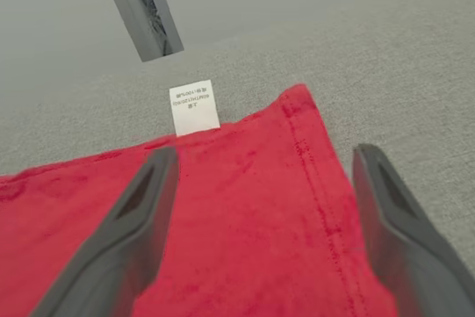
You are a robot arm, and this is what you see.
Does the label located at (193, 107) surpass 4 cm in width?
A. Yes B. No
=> B.
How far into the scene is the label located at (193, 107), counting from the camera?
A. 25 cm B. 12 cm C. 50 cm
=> A.
